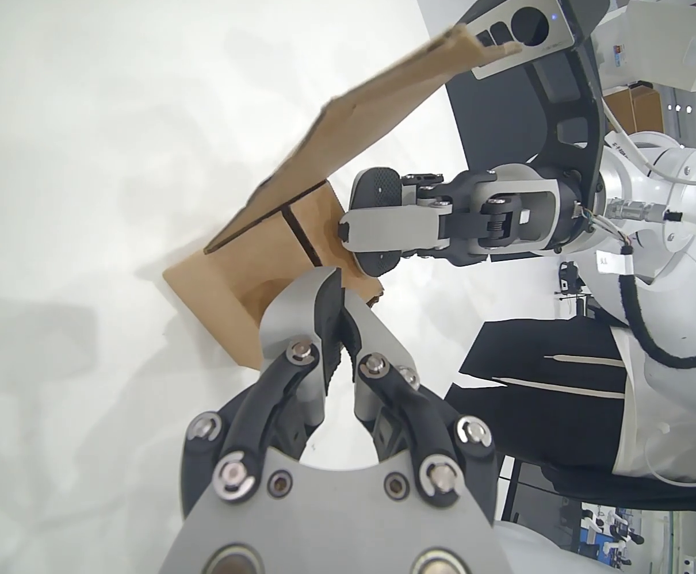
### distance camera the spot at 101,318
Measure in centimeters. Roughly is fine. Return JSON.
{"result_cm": 14}

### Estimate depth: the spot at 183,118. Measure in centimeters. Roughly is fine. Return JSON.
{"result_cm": 18}

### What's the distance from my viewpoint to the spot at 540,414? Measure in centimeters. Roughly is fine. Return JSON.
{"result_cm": 59}

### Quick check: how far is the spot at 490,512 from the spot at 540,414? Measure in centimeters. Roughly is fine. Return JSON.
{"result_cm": 71}

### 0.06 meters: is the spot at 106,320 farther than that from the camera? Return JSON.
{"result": true}

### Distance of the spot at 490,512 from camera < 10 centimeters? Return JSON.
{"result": true}

